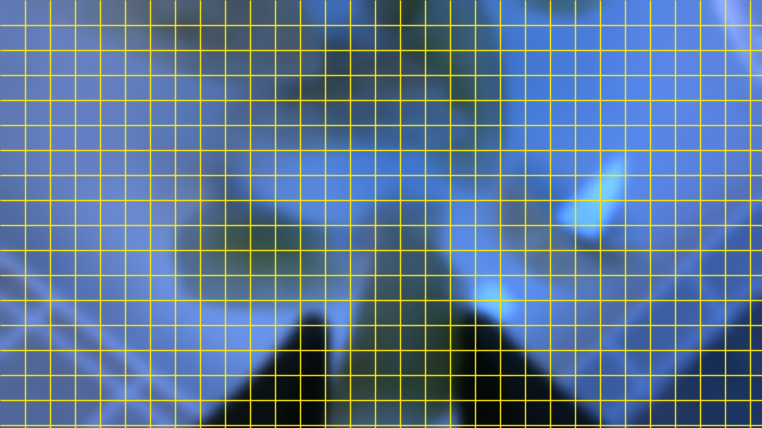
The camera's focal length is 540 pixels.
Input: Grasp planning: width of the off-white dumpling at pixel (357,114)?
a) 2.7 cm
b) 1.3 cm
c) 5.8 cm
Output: a)
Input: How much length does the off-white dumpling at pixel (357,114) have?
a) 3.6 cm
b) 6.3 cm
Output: b)
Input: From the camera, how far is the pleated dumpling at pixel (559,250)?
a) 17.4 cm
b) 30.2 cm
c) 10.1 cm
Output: a)
